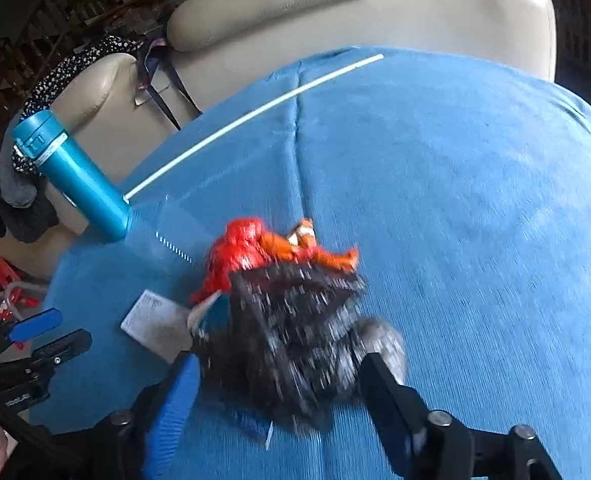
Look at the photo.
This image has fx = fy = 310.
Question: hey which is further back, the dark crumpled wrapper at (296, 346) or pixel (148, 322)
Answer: pixel (148, 322)

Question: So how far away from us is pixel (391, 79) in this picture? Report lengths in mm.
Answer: 424 mm

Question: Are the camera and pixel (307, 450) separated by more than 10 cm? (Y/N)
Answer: Y

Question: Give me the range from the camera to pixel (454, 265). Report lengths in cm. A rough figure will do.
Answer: 20 cm

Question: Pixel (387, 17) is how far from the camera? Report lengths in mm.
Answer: 483 mm

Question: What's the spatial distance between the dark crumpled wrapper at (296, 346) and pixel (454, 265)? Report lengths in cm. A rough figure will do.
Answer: 14 cm

